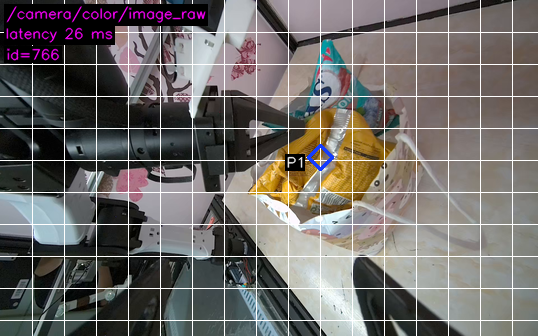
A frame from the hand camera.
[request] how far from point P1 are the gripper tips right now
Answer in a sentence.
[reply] I'd put it at 14.7 centimetres.
